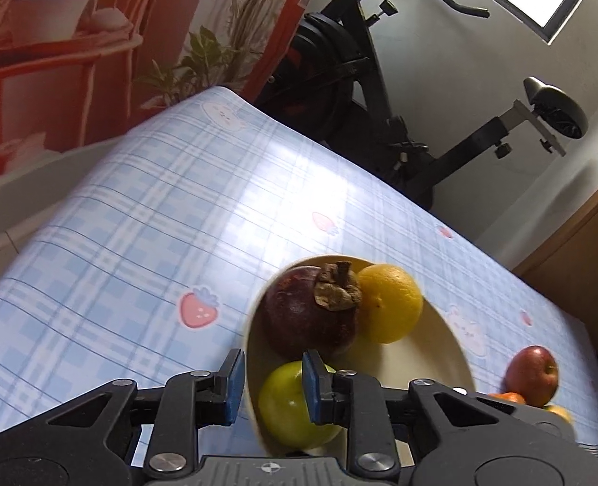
<question>So which is further, the exercise bike located at [373, 96] or the green apple located at [288, 413]?
(A) the green apple (B) the exercise bike</question>
<answer>(B)</answer>
<question>So which is further, the yellow citrus fruit located at [390, 304] or the cream plate located at [426, 361]?
(A) the cream plate (B) the yellow citrus fruit</question>
<answer>(A)</answer>
<question>So which is further, the dark purple mangosteen located at [307, 318] or the red apple located at [532, 375]?
(A) the dark purple mangosteen (B) the red apple</question>
<answer>(B)</answer>
<question>So which is further, point [384, 421] or point [326, 409]?
(A) point [384, 421] (B) point [326, 409]</question>
<answer>(B)</answer>
<question>So which is further, point [352, 192] or point [22, 411]?
(A) point [352, 192] (B) point [22, 411]</question>
<answer>(A)</answer>
<question>Checking: how far is point [487, 57] from my camera right now?
(A) 457mm (B) 211mm (C) 989mm (D) 97mm</question>
<answer>(C)</answer>
<question>Let me know the depth of point [300, 60].
(A) 1037mm (B) 569mm</question>
<answer>(A)</answer>
<question>What is the distance between the camera and point [332, 124]?
(A) 1108mm (B) 518mm</question>
<answer>(A)</answer>
